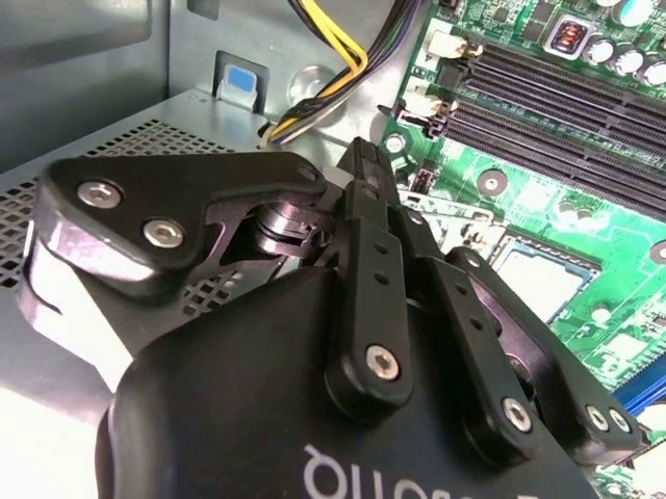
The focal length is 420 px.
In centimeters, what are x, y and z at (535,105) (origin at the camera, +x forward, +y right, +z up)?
(14.6, 7.3, 5.1)

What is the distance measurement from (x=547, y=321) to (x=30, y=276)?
202mm

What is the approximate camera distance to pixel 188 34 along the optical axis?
7.24 inches

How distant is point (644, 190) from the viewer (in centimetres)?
15.2

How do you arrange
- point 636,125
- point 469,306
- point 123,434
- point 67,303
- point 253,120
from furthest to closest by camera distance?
point 253,120 → point 636,125 → point 469,306 → point 67,303 → point 123,434

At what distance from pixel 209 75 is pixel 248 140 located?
44 mm

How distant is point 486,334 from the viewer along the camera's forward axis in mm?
88

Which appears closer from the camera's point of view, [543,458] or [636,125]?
[543,458]

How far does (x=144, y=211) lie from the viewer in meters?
0.07

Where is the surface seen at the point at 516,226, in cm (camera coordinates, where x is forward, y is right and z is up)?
(17.9, 8.1, 0.9)

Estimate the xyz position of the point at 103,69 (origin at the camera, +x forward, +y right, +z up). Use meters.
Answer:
(0.163, -0.091, 0.071)

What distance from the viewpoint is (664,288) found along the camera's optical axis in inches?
6.89

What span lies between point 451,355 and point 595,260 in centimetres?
13.1

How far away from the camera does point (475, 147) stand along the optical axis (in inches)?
6.34

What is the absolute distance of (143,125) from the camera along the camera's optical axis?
0.532ft

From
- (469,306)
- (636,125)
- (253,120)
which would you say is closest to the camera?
(469,306)

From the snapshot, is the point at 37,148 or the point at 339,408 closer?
the point at 339,408

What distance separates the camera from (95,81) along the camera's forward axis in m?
0.16

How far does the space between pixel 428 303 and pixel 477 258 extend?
4.1 cm

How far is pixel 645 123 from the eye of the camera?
13.8 centimetres

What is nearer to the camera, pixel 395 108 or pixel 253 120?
pixel 395 108

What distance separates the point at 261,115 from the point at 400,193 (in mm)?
76

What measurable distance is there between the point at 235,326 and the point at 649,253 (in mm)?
178
